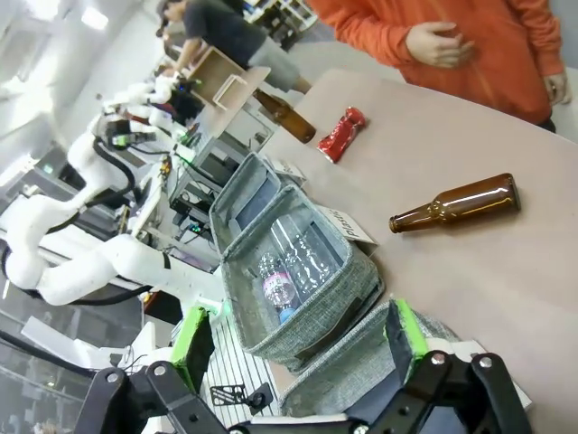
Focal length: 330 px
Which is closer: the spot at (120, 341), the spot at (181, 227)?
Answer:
The spot at (181, 227)
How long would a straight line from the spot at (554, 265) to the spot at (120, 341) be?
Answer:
4.59 m
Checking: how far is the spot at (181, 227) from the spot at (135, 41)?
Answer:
3.70 m
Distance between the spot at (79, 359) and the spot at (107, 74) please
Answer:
4.99 m
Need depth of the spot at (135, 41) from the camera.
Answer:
4.30 m
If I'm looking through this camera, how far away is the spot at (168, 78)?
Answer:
2.11 m
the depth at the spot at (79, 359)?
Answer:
1.02 m
